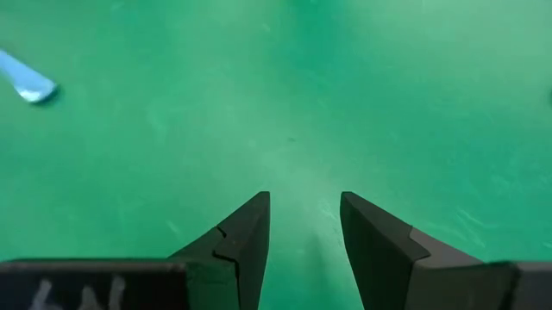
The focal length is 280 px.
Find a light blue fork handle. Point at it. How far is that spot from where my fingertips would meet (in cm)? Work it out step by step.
Where the fingertips would meet: at (308, 204), depth: about 10.9 cm
Light blue fork handle: at (35, 87), depth: about 18.4 cm
Ahead = object depth - fingertip depth = 18.4 - 10.9 = 7.5 cm
Right of the fingertips: about -17.3 cm
Down from the fingertips: about -6.5 cm
Distance = sqrt(ahead^2 + right^2 + down^2) = sqrt(7.5^2 + (-17.3)^2 + (-6.5)^2) = 19.9 cm
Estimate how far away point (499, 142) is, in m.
0.16
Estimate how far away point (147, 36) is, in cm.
21.0
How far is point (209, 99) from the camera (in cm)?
18.2
